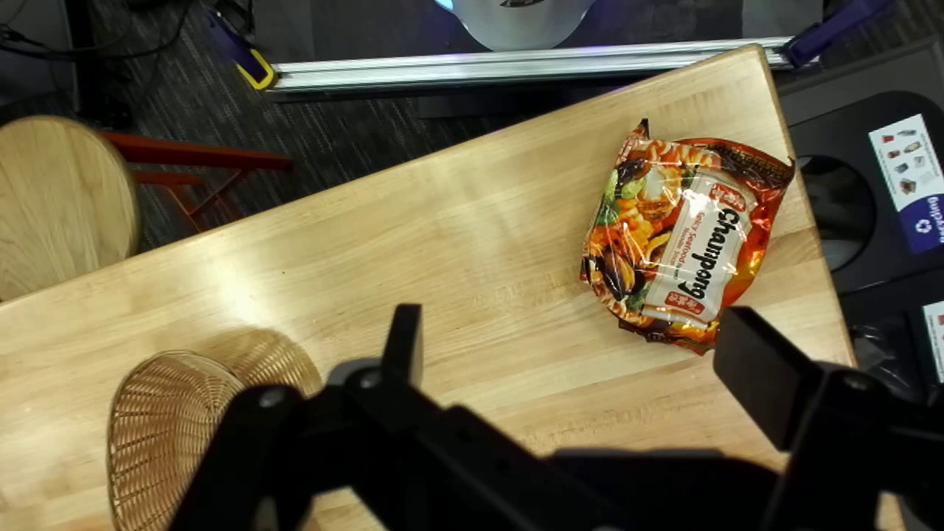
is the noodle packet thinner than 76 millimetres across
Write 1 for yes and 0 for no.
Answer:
0
